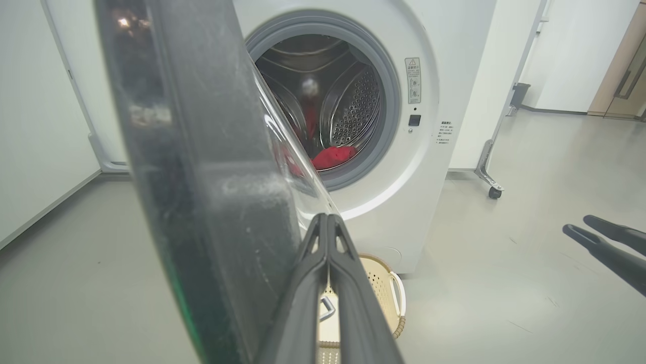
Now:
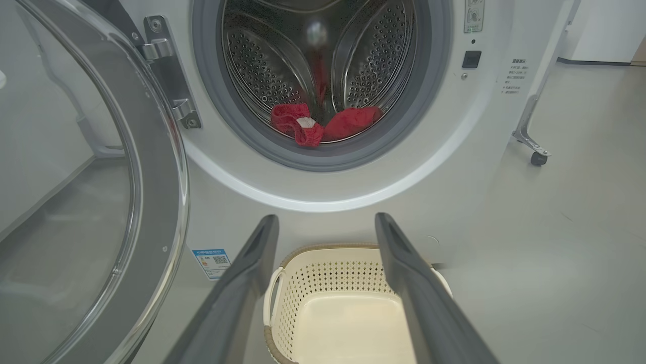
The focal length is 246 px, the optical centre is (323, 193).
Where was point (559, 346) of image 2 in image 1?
[500, 346]
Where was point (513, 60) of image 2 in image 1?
[441, 122]
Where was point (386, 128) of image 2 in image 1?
[357, 162]
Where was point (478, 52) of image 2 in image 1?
[419, 116]
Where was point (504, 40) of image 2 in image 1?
[435, 109]
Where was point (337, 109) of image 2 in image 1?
[324, 144]
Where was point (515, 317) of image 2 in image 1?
[464, 321]
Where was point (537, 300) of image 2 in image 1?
[484, 309]
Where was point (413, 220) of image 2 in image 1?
[379, 234]
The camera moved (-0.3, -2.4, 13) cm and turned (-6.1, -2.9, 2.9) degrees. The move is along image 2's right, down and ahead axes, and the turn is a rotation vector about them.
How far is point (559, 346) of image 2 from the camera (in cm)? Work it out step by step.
Same point in image 1: (500, 346)
Lens distortion: too large to triangulate
Depth ~ 50.5 cm
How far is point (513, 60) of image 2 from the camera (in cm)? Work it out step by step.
Same point in image 1: (441, 122)
Lens distortion: too large to triangulate
Depth ~ 30.1 cm
